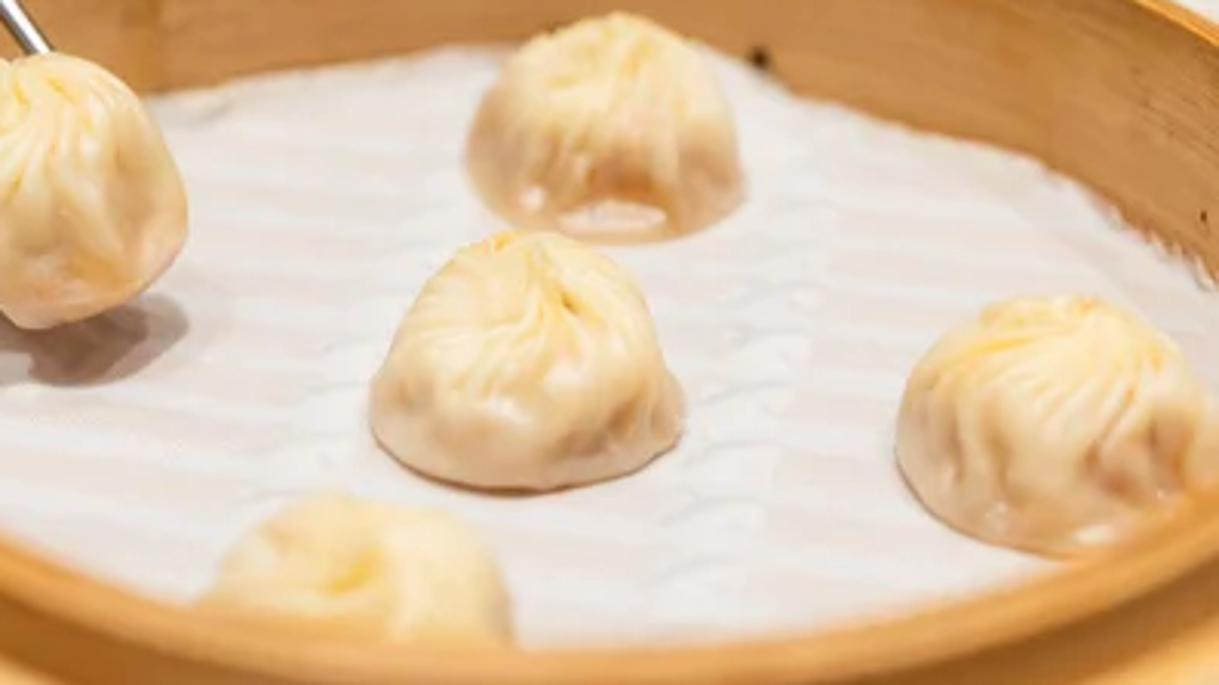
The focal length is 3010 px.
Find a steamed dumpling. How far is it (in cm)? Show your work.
Location: (526, 370)
Edge pixels: (376, 382), (664, 360)
Size in the image = sqrt((664 - 376)^2 + (382 - 360)^2) = 289 px
Physical size: about 4.3 cm
Depth = focal length * physical size / size in the image = 3010 * 4.3 / 289 = 44.8 cm
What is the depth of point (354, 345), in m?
0.484
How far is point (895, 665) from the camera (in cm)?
34.9
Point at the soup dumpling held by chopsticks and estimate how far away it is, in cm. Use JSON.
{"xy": [53, 191], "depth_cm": 45.1}
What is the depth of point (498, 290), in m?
0.461
